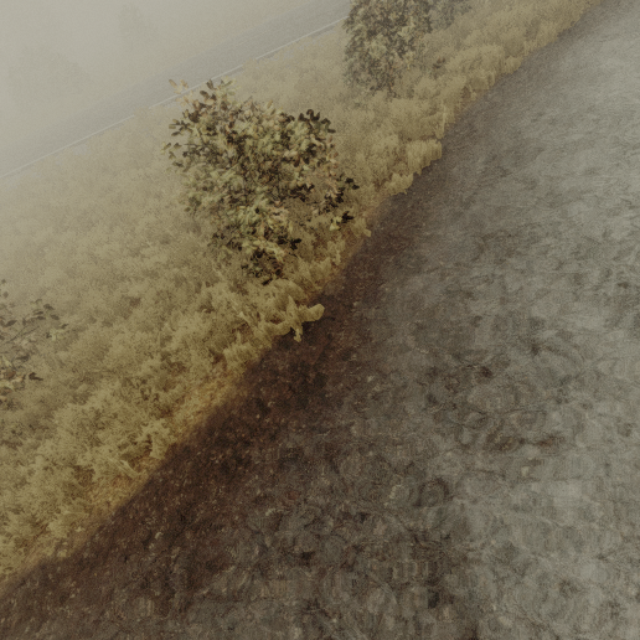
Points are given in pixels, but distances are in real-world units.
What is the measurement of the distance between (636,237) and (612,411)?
2.40 metres

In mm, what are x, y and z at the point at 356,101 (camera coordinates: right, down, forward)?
(825, -4937, 8954)

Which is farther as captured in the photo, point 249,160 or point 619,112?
point 619,112

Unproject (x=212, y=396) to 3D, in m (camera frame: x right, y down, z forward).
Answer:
(-1.40, 0.99, 5.16)

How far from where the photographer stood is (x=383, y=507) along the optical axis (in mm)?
3637

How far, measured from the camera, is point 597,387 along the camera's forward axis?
3734 mm

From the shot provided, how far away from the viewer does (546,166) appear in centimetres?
605

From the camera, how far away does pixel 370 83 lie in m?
9.37

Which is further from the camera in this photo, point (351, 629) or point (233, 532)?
point (233, 532)

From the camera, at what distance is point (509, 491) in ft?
11.2

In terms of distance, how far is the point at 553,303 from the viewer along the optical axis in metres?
4.46

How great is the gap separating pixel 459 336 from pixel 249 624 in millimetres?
3468

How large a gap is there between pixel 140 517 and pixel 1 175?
19.8 metres

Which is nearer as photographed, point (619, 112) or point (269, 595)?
point (269, 595)

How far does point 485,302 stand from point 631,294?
144cm

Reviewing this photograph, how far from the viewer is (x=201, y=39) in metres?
23.4

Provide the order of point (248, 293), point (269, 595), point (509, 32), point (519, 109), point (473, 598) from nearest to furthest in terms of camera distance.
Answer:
1. point (473, 598)
2. point (269, 595)
3. point (248, 293)
4. point (519, 109)
5. point (509, 32)

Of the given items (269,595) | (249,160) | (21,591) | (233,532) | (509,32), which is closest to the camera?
(269,595)

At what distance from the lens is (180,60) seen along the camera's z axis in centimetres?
2231

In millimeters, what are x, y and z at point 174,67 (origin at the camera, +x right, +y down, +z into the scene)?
(-7557, -13084, 20579)

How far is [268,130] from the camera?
16.1ft

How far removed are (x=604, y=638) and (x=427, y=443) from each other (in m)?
1.76

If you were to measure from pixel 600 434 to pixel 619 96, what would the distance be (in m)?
6.26
